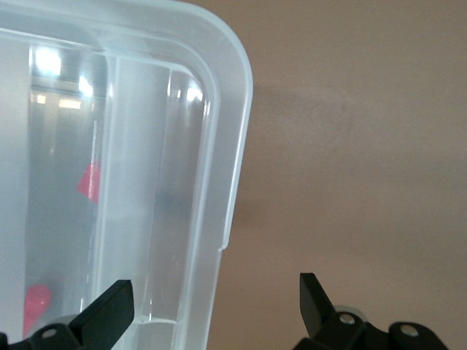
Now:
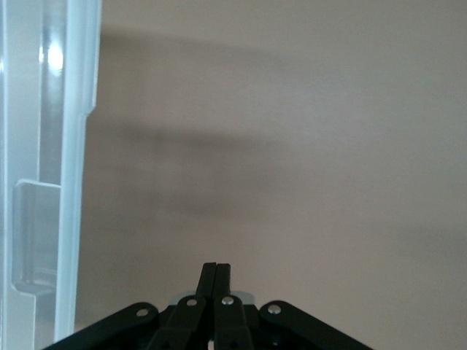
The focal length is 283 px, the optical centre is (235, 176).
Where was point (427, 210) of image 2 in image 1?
out of view
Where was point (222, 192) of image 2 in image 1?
[408, 275]
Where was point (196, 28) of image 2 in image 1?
[404, 104]
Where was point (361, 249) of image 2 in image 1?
out of view
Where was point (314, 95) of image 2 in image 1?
out of view
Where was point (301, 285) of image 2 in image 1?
out of view
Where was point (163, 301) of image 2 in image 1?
out of view
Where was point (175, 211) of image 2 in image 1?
[355, 296]
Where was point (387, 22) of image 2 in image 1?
out of view
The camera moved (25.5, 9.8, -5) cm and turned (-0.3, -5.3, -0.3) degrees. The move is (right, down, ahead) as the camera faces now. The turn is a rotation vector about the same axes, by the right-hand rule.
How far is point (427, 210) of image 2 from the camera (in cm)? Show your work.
Same point in image 1: out of view, so can't triangulate
Depth by eye ≈ 35.3 cm
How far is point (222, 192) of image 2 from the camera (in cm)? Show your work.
Same point in image 1: (408, 275)
Lens distortion: small
Corrected for the turn = (408, 275) rotated by (0.3, 5.3, 0.3) degrees = (445, 281)
Parallax in x = 445 − 222 = 223 px
Pixels from centre = 445 − 235 = 210 px
Depth = (focal length × move right − pixels from centre × move ahead) / parallax = (283 × 25.5 − 210 × (-5)) / 223 = (7216.5 − (-1050)) / 223 = 8266.5 / 223 = 37.1 cm
